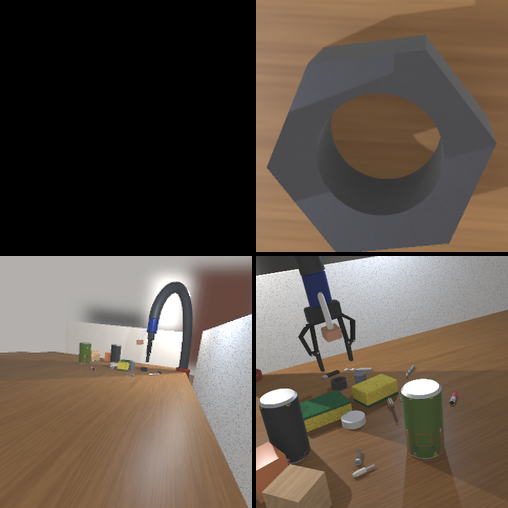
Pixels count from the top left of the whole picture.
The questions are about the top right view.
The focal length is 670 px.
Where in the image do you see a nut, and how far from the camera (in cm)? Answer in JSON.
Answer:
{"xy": [357, 195], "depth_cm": 13.8}

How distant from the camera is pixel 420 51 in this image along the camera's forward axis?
0.401ft

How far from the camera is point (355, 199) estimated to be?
0.136 meters

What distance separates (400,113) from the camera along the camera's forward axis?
147 mm

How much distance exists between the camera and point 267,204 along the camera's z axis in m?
0.154
